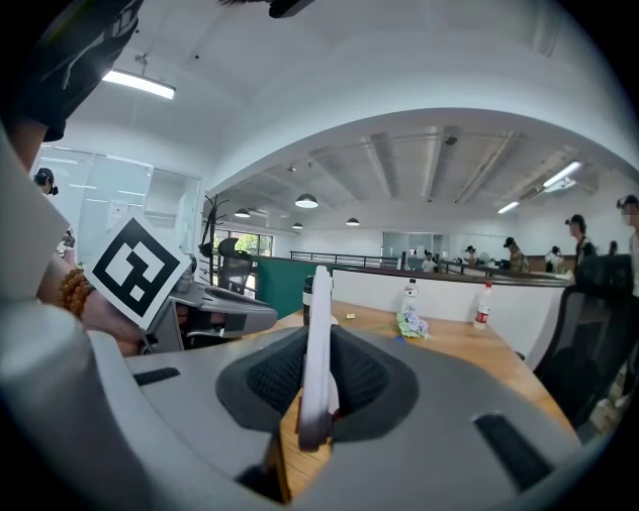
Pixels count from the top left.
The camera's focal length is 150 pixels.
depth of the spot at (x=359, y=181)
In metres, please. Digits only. 4.59
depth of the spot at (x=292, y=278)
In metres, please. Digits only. 1.13
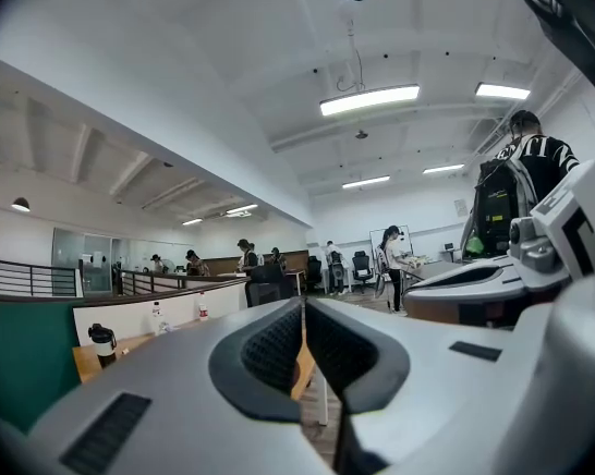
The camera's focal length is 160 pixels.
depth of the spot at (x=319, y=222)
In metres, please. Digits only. 5.13
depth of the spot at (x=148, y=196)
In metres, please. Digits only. 4.16
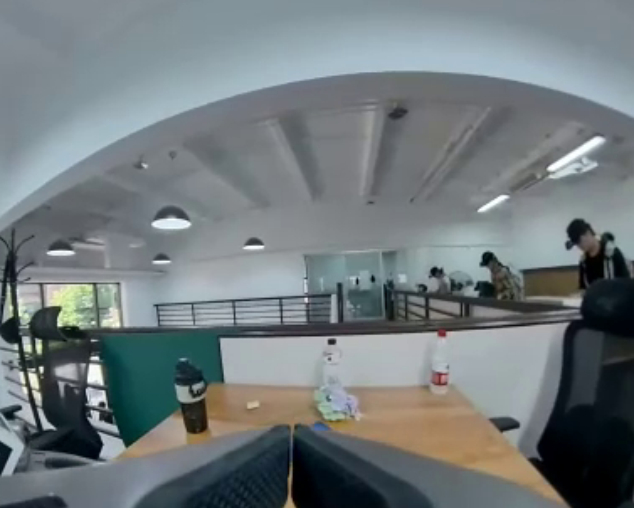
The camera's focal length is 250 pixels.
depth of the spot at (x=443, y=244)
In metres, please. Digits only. 5.80
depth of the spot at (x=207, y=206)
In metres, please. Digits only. 5.69
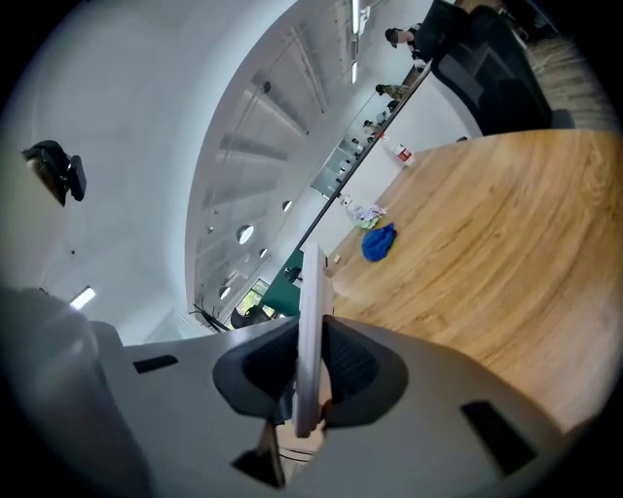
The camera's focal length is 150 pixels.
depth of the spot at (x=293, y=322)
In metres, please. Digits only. 0.09
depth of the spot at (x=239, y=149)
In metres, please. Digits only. 3.03
